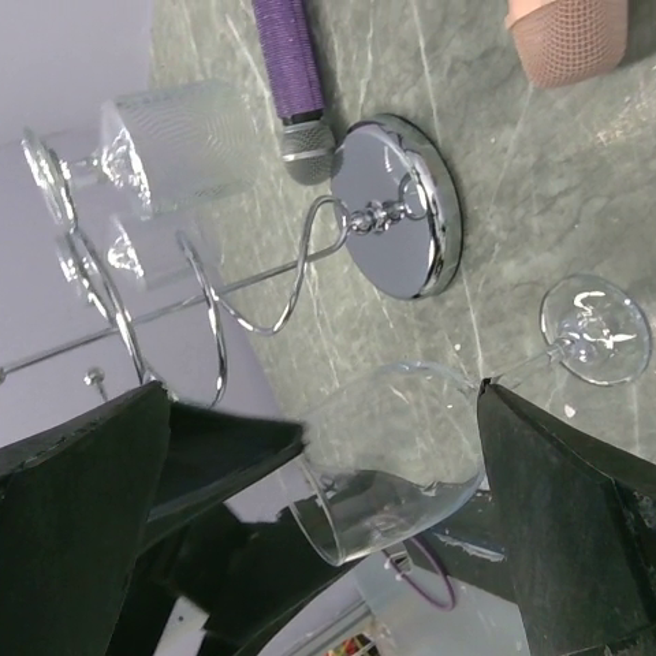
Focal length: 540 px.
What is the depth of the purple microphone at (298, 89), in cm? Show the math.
True size ≈ 3.8 cm
Opposite edges: (272, 94), (318, 86)
Size in pixels = √((318 − 272)² + (94 − 86)²) = 47 px
Depth = focal length × true size ÷ size in pixels = 540 × 3.8 ÷ 47 = 43.7 cm
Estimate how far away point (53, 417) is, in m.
0.878
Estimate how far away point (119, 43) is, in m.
0.790
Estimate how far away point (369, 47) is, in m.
0.387
